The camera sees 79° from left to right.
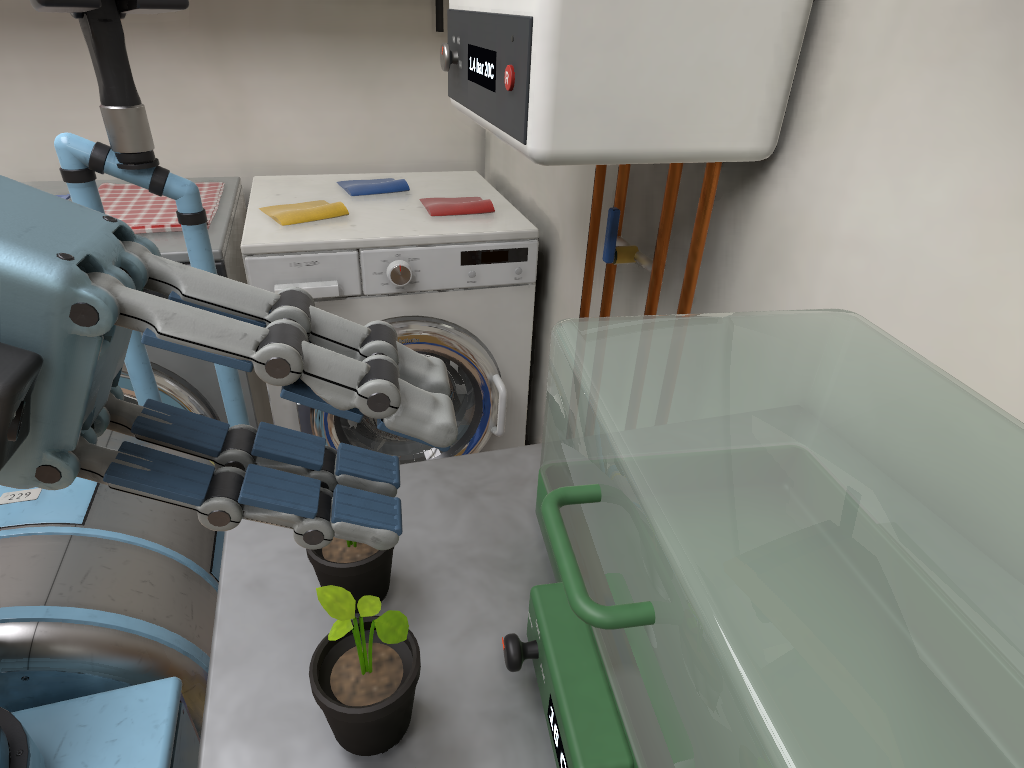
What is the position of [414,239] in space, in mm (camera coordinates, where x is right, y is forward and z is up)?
(-198, 1265, 294)

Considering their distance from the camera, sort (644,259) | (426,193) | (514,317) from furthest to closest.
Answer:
1. (426,193)
2. (514,317)
3. (644,259)

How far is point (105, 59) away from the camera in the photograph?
0.724 m

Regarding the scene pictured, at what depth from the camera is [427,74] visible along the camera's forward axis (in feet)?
5.487

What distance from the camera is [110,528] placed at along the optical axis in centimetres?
79.6

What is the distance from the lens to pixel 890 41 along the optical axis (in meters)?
0.544

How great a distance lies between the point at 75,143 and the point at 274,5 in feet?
3.142

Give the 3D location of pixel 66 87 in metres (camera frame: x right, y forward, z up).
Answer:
(-1.047, 1.462, 0.697)

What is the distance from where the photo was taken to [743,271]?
76.9cm

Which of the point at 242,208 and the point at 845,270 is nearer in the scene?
the point at 845,270

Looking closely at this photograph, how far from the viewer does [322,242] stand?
121.5 cm

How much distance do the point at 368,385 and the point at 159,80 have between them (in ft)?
5.569

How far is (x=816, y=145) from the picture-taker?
63.6 centimetres

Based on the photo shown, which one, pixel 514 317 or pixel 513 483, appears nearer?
pixel 513 483

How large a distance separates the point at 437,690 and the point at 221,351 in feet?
0.935

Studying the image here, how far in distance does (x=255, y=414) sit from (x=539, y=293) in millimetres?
702

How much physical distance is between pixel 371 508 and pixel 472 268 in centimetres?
112.6

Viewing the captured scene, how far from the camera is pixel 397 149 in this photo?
174.7 centimetres

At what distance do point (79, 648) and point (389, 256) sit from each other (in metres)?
0.836

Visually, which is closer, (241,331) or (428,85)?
(241,331)

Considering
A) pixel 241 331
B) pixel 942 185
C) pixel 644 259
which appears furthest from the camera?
pixel 644 259

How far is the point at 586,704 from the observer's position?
1.093 feet

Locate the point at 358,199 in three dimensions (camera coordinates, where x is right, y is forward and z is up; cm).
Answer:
(-36.3, 147.1, 43.6)
